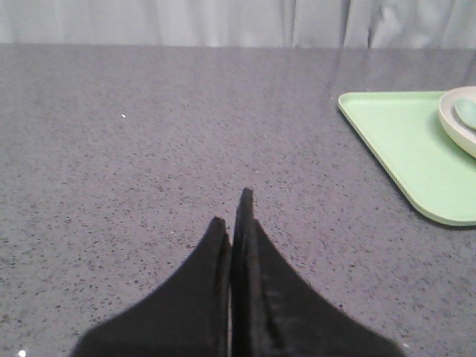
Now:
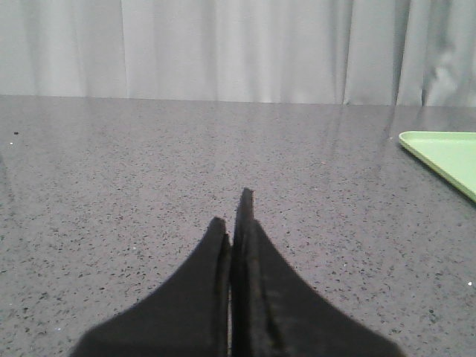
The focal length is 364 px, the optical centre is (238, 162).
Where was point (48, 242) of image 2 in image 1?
[1, 258]
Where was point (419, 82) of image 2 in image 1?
[366, 23]
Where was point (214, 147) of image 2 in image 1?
[159, 118]
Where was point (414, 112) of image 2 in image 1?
[359, 58]
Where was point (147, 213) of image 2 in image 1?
[96, 215]
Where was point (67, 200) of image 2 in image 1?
[12, 202]
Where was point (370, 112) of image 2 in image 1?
[316, 59]
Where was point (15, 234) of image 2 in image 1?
out of view
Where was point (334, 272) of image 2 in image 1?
hidden
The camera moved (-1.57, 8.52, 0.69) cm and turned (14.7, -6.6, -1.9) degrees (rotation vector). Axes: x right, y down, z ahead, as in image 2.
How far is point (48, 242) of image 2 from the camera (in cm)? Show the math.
Match in image 1: (1, 258)
Lens distortion: small
With the camera's turn undone = (1, 258) rotated by (-14.7, 6.6, 1.9) degrees = (32, 349)
Disparity in y = 349 − 242 = 107 px
Pixels from centre = 349 − 162 = 187 px
Depth = (focal length × move down − pixels from centre × move ahead) / disparity = (364 × 8.52 − 187 × 0.69) / 107 = (3101.28 − 129.03) / 107 = 2972.25 / 107 = 27.8 cm
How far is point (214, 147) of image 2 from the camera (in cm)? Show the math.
Match in image 1: (159, 118)
Lens distortion: small
With the camera's turn undone = (159, 118) rotated by (-14.7, 6.6, 1.9) degrees = (202, 210)
Disparity in y = 210 − 147 = 63 px
Pixels from centre = 210 − 162 = 48 px
Depth = (focal length × move down − pixels from centre × move ahead) / disparity = (364 × 8.52 − 48 × 0.69) / 63 = (3101.28 − 33.12) / 63 = 3068.16 / 63 = 48.7 cm
